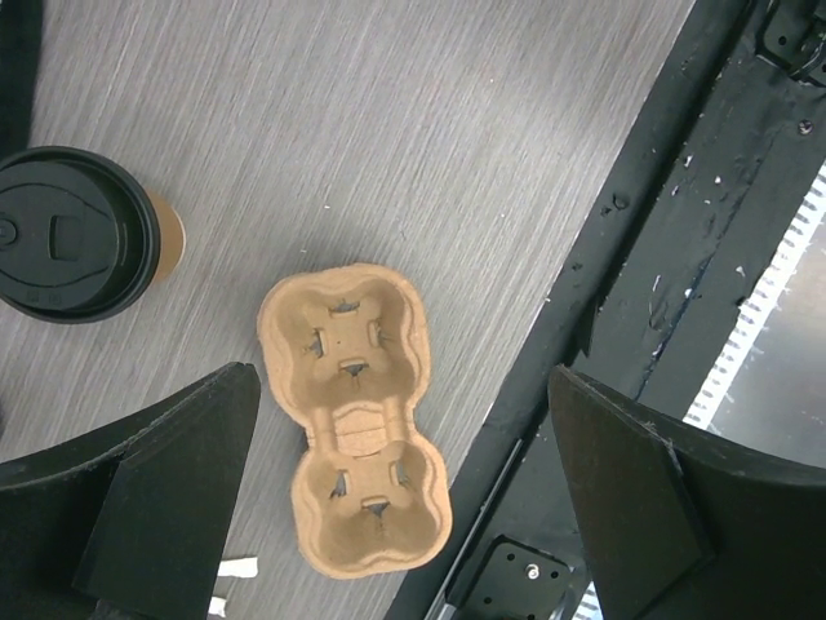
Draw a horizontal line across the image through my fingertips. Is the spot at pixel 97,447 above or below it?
The spot at pixel 97,447 appears below the fingertips in the image.
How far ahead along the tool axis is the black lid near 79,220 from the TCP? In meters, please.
Approx. 0.110 m.
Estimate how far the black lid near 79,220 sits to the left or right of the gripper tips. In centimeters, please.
Around 15.8 cm left.
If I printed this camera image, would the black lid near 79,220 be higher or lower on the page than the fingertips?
In the camera image, the black lid near 79,220 appears higher than the fingertips.
